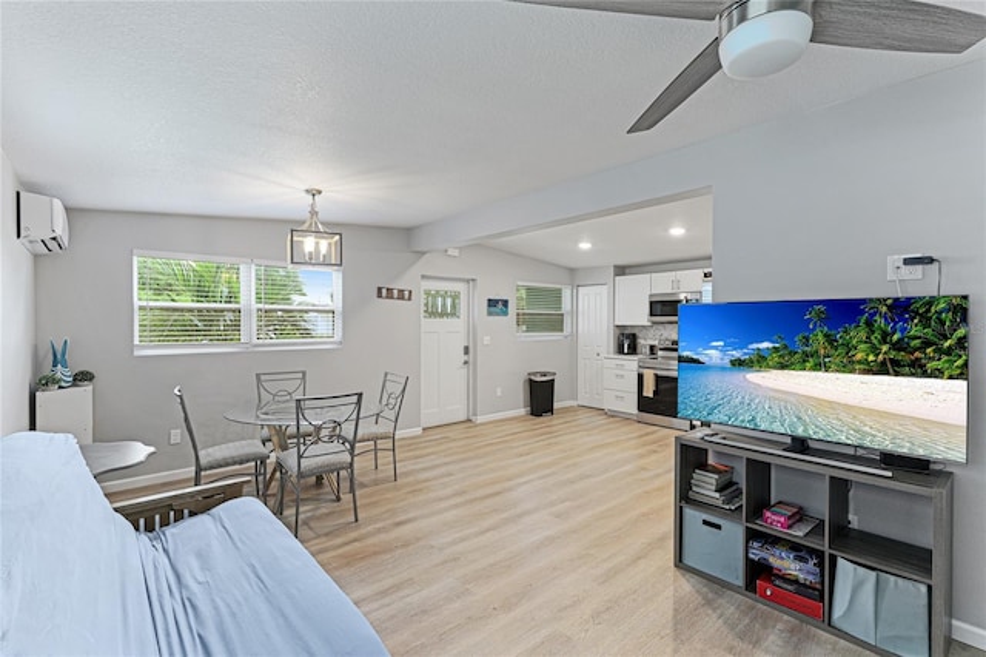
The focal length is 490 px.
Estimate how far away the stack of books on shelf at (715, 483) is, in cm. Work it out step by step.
Opposite edges: (687, 491), (742, 491)
Actual size ≈ 29.9 cm
Apparent size = 742 - 687 = 55 px
Depth = focal length · actual size / apparent size = 490 · 29.9 / 55 = 266.4 cm
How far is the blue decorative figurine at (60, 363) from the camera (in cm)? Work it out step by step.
Opposite edges: (52, 340), (59, 387)
Actual size ≈ 36.4 cm
Apparent size = √((59 - 52)² + (387 - 340)²) = 48 px
Depth = focal length · actual size / apparent size = 490 · 36.4 / 48 = 371.6 cm
